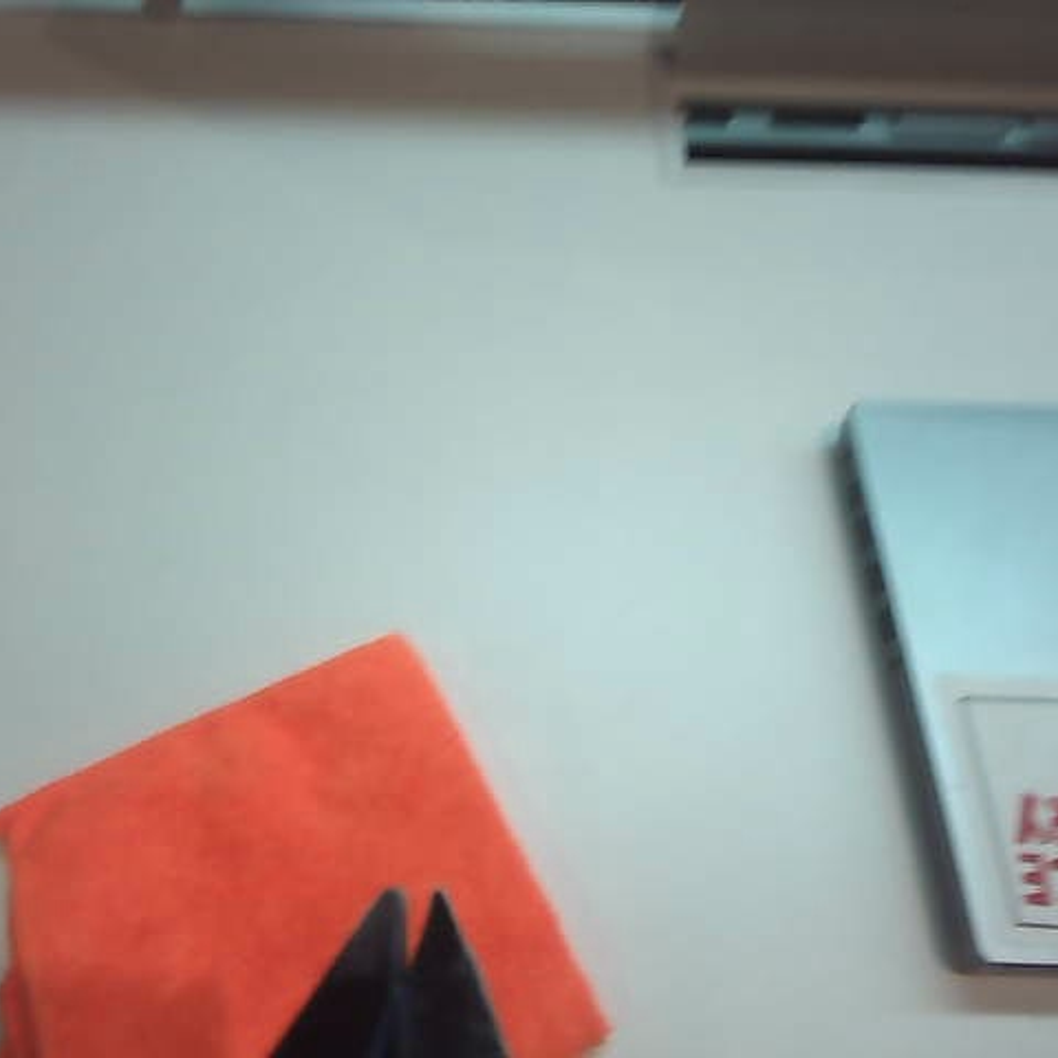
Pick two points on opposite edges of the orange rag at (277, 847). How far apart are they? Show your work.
True span: about 16.4 cm
Edges: (5, 847), (516, 847)
Span in the image = 516 - 5 = 511 px
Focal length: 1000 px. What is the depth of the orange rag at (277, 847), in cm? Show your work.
Distance = focal length * true span / span in the image = 1000 * 16.4 / 511 = 32.1 cm
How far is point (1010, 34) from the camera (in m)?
0.598
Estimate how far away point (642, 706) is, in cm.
37.0
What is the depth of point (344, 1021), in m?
0.078
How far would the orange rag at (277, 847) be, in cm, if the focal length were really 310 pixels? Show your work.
Distance = focal length * true span / span in the image = 310 * 16.4 / 511 = 9.9 cm
